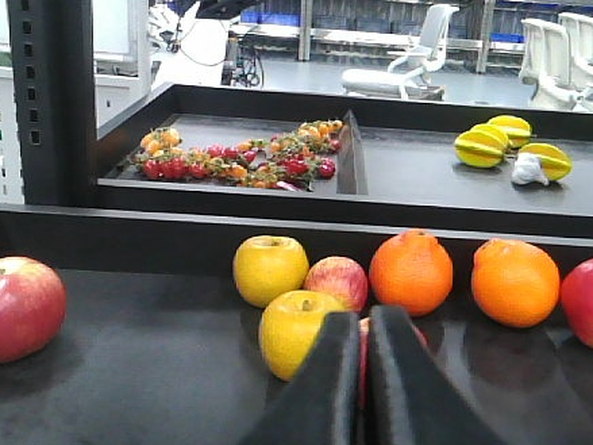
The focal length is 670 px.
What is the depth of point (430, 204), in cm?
87.4
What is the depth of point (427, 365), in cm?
10.0
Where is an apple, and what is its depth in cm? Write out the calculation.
Pixel: (6, 302)
Edge pixels: (6, 257), (6, 361)
Size in the image = 361 - 257 = 104 px
True size ≈ 8.9 cm
Distance = focal length · true size / size in the image = 670 · 8.9 / 104 = 57.3 cm
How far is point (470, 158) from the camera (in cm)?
129.7
